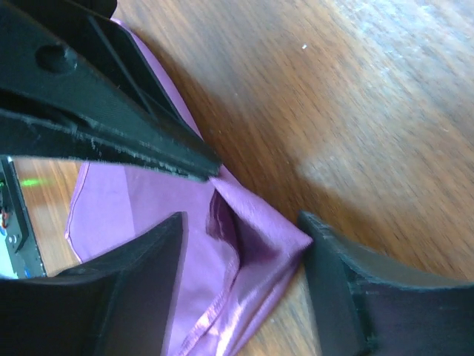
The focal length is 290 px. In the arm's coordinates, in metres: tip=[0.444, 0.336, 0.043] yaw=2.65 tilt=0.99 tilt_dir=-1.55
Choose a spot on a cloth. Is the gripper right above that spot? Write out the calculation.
Cloth: pixel (241, 256)
Spot straight below the gripper: (267, 211)
Offset right in the picture: about -0.013 m
Offset up in the picture: about -0.026 m
Picture right, in the arm's axes = (cos(yaw), sin(yaw)) = (cos(2.65), sin(2.65)) = (-0.882, 0.472)
Picture up, in the arm's axes = (-sin(yaw), cos(yaw)) = (-0.472, -0.882)
Move = offset right * picture right + offset up * picture up = -0.013 * (-0.882, 0.472) + (-0.026) * (-0.472, -0.882) = (0.024, 0.017) m
Target = tip + move = (0.444, 0.336) + (0.024, 0.017) = (0.468, 0.353) m
Distance to move = sqrt(0.024^2 + 0.017^2) = 0.029 m
Lined up (within 0.02 m)? 0.029 >= 0.02, so no
